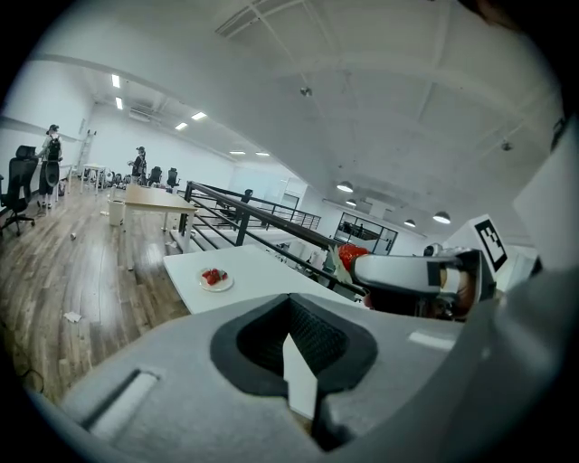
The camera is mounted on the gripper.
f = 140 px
Depth reading at the spot at pixel [198, 283]?
1.4 feet.

how far away is the spot at pixel [323, 274] from the spot at pixel [402, 137]
13.2 feet.

Is the spot at pixel [342, 219] at a shallower depth than the spot at pixel [398, 146]? Write 1 for yes and 0 for no.
0

depth of the spot at pixel [173, 131]
12.7 feet.

Give me the range from the camera to the spot at pixel [402, 137].
8.1 feet.

Tell me how far into the scene the spot at pixel [323, 274] sits, measured from the camera.
2.8 feet.

What's the camera depth reading for the spot at pixel [217, 267]?
1.9 feet.

